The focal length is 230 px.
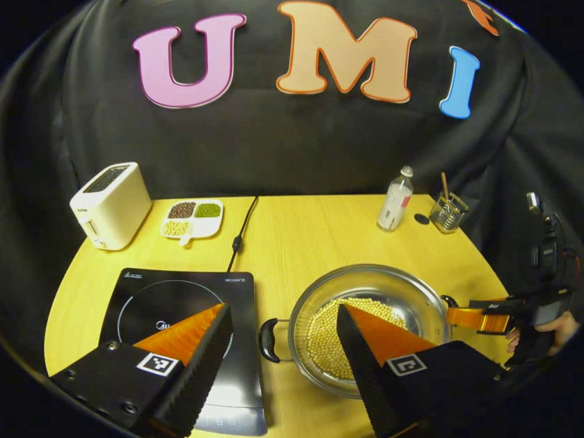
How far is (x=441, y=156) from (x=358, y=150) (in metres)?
0.294

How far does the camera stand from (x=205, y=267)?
420 mm

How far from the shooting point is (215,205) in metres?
0.563

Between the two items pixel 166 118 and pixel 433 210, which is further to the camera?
pixel 433 210

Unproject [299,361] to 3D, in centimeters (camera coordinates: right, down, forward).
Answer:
(1.2, 20.8, 23.2)

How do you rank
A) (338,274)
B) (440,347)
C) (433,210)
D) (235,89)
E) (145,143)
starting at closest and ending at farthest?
(440,347) → (338,274) → (235,89) → (145,143) → (433,210)

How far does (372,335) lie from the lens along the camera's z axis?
101 millimetres

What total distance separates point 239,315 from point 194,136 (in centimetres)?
47.1

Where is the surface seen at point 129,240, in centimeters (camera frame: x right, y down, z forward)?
(-39.8, 6.2, 43.6)

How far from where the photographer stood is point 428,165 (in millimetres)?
590

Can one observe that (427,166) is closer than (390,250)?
No

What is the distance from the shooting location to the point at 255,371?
0.231 metres

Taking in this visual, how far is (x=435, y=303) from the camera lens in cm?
30.0

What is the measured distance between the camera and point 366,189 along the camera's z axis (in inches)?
25.51

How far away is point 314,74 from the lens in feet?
1.279

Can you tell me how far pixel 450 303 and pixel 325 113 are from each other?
0.526 meters

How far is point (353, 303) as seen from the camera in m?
0.358

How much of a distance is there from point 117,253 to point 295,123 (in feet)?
1.859

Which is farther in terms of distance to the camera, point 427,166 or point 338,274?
point 427,166

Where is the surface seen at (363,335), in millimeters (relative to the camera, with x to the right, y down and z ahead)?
(40, 73, 103)

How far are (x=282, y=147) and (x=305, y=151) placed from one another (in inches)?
2.41

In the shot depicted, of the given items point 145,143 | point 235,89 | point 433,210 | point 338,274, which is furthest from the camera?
point 433,210

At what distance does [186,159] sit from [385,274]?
56.1 centimetres
